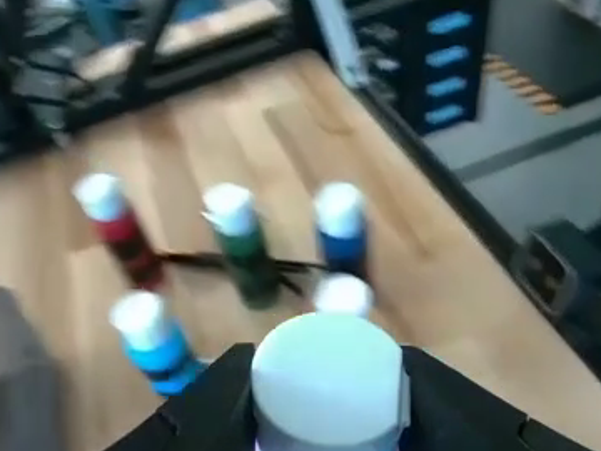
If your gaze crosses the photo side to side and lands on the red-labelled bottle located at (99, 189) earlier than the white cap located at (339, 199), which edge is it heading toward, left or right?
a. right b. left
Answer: a.
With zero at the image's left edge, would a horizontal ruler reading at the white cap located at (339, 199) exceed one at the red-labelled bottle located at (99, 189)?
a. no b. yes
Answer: b.
